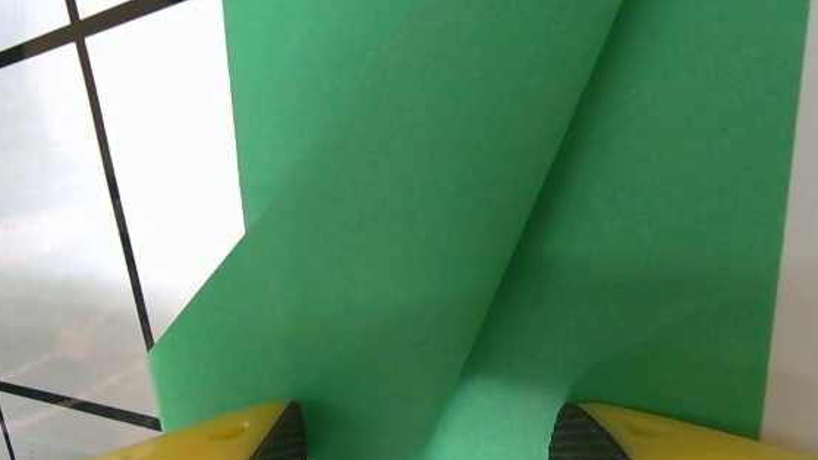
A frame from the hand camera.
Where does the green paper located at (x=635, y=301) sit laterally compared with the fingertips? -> 2.8 centimetres to the right
